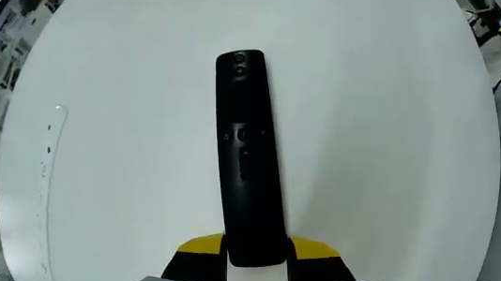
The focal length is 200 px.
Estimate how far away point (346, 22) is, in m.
0.166
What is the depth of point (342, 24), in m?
0.166
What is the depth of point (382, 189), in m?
0.131
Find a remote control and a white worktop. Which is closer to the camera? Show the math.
Remote control: at (249, 155), depth ≈ 11.3 cm
White worktop: at (391, 84), depth ≈ 14.9 cm
Comparison: 11.3 < 14.9
Closer to the camera: remote control
